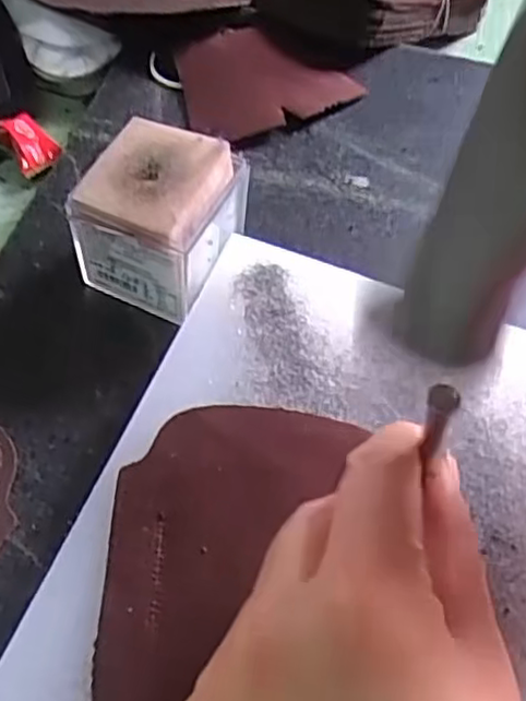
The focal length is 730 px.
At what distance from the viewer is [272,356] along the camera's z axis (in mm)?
284

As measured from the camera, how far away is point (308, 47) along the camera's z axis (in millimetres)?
418

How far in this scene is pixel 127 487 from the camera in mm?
247

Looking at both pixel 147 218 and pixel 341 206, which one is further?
pixel 341 206

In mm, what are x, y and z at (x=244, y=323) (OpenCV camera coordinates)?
(-7, -10, 291)

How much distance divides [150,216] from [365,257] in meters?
0.115

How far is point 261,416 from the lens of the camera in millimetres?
266

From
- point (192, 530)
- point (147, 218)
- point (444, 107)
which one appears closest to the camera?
point (192, 530)

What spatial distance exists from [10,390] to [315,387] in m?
0.128

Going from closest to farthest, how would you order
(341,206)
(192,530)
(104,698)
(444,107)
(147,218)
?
(104,698) < (192,530) < (147,218) < (341,206) < (444,107)

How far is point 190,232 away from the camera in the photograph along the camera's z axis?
286mm

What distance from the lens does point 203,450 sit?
255 millimetres

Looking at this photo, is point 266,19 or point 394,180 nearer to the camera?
point 394,180

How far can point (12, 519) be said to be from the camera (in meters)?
0.270

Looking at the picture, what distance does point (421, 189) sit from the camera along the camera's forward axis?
1.244 ft

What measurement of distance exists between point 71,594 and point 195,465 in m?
0.059

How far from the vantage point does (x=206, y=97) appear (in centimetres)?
39.7

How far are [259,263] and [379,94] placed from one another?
16.1 centimetres

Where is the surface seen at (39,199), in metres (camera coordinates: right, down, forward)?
(-0.109, -0.073, 0.359)

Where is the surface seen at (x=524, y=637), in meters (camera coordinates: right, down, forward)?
(0.084, 0.092, 0.232)

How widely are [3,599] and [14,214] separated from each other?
206 millimetres

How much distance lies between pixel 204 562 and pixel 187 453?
1.54 inches

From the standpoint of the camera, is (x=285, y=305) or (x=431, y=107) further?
(x=431, y=107)
